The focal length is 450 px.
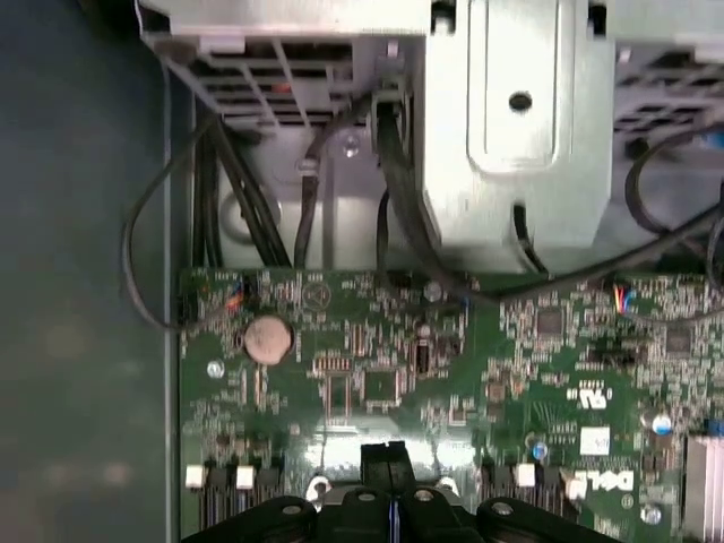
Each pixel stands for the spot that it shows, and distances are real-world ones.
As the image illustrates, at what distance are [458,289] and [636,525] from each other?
151mm

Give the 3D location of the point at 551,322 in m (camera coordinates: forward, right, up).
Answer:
(0.196, 0.084, -0.021)

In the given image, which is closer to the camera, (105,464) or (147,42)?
(147,42)

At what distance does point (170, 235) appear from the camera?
0.623ft

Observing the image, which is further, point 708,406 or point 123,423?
point 708,406

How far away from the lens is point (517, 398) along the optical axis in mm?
198

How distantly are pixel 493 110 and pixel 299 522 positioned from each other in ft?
0.351

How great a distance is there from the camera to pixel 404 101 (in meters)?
0.134

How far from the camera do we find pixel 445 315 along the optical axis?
0.196 metres

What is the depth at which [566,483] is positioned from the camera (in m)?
0.183

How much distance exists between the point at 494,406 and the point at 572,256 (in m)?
0.078

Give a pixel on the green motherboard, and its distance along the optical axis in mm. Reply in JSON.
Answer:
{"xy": [373, 375], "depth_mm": 197}

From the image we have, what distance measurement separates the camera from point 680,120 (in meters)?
0.178

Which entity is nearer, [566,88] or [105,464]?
[566,88]

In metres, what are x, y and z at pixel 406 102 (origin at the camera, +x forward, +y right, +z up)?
(0.133, 0.014, 0.052)

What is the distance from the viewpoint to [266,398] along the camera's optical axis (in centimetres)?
19.7

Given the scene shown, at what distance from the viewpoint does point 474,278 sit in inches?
7.71

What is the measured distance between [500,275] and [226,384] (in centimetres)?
12.9
